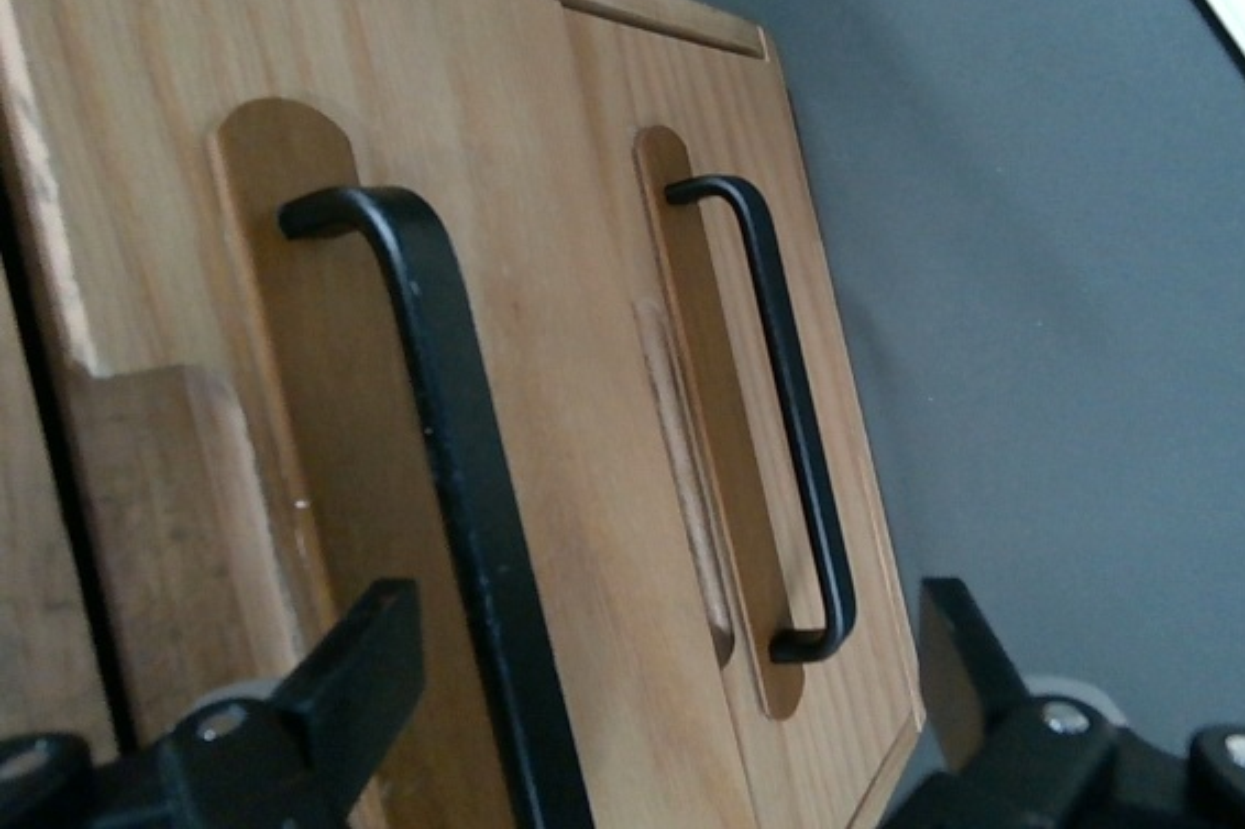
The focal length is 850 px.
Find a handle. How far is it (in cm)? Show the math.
Position in the image: (392, 218)
Opposite edges: (347, 188), (584, 785)
Apparent size = sqrt((584 - 347)**2 + (785 - 188)**2) = 642 px
True size ~ 11.6 cm
Distance from the camera = focal length * true size / apparent size = 850 * 11.6 / 642 = 15.4 cm
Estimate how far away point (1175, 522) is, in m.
0.349
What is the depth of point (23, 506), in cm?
12.2
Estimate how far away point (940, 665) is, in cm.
12.4
